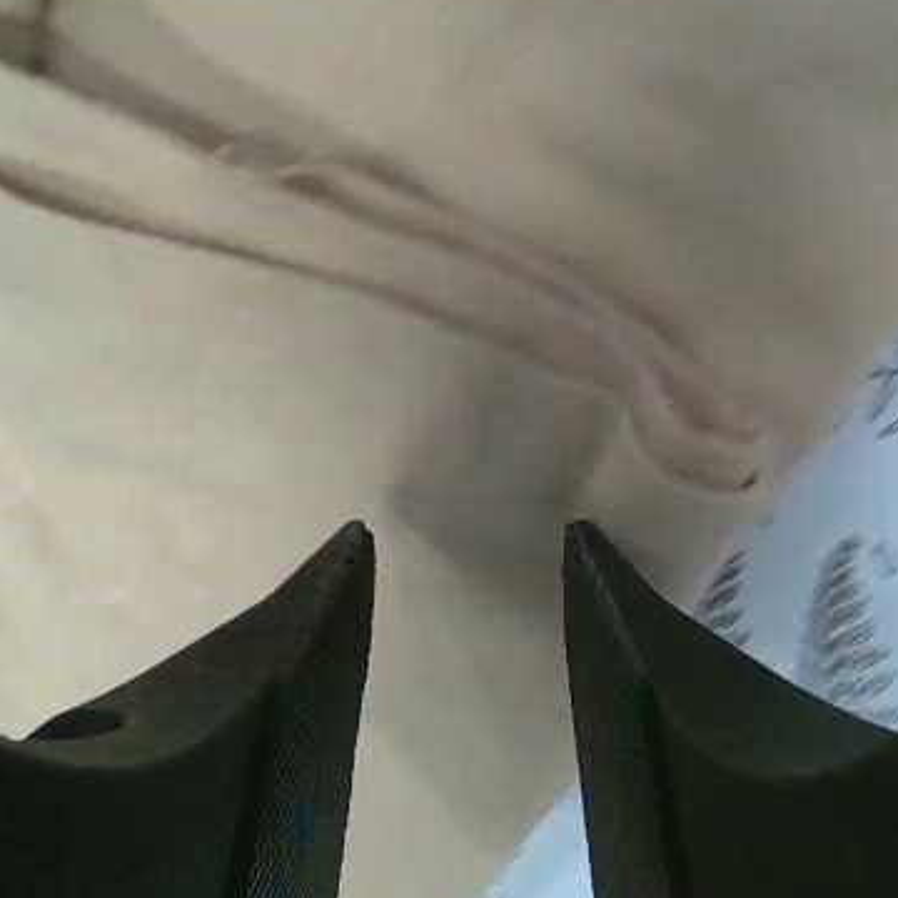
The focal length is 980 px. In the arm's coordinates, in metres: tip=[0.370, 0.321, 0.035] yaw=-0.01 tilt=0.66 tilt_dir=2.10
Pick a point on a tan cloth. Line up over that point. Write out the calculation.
Tan cloth: pixel (542, 160)
Where the gripper would land: (480, 525)
Error right in the image ≈ 0.007 m
Error up in the image ≈ 0.055 m
Image right, in the arm's axes = (cos(yaw), sin(yaw)) = (cos(-0.01), sin(-0.01)) = (1.000, -0.010)
Image up, in the arm's axes = (-sin(yaw), cos(yaw)) = (0.010, 1.000)
Move = error right · image right + error up · image up = 0.007 · (1.000, -0.010) + 0.055 · (0.010, 1.000) = (0.008, 0.055) m
Target = tip + move = (0.370, 0.321) + (0.008, 0.055) = (0.378, 0.376) m
Length of the move = √(0.008² + 0.055²) = 0.056 m
Already lined up (within 0.02 m)? 0.056 ≥ 0.02, so no
